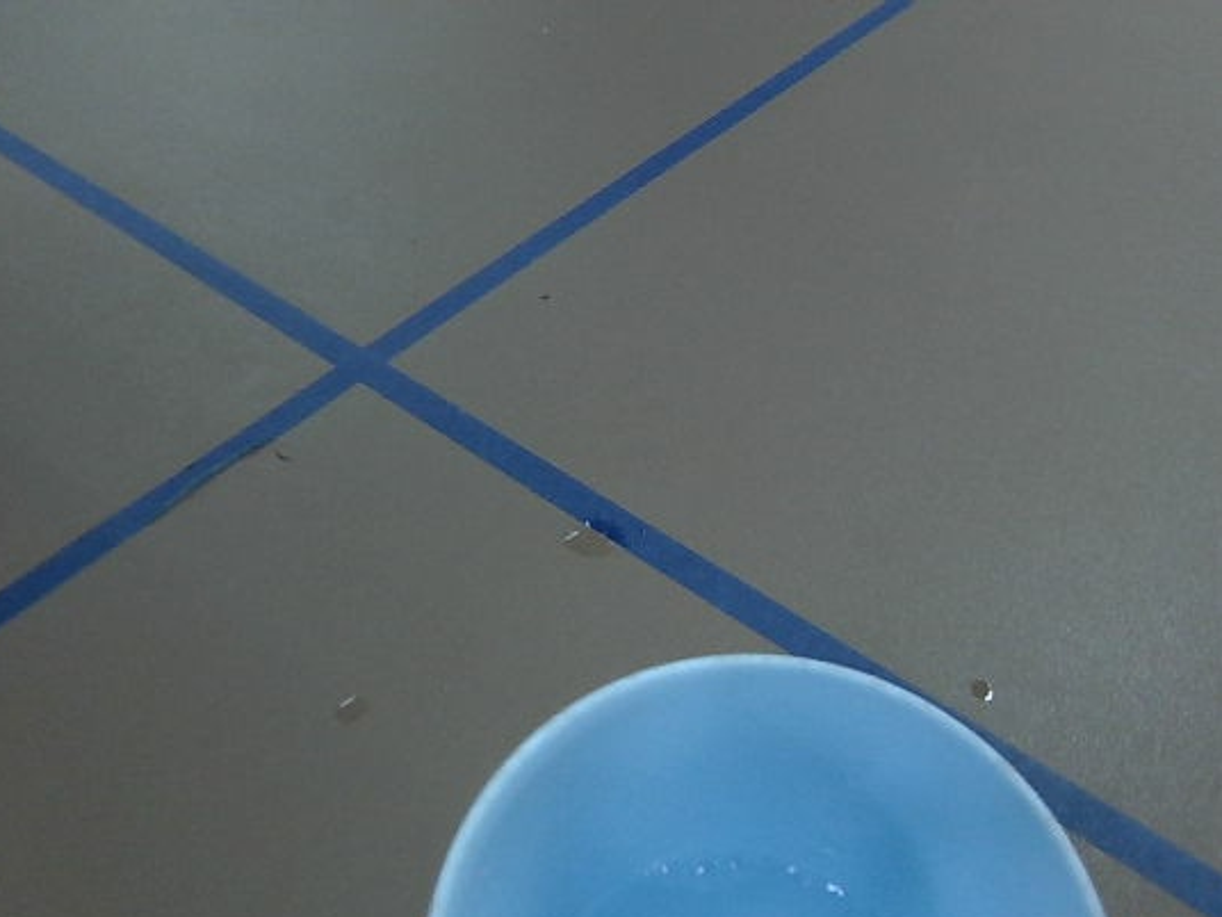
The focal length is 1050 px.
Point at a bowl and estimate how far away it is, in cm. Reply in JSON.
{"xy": [753, 877], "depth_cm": 17.7}
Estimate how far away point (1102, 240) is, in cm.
33.6
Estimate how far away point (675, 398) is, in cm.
29.4
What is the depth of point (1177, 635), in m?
0.241
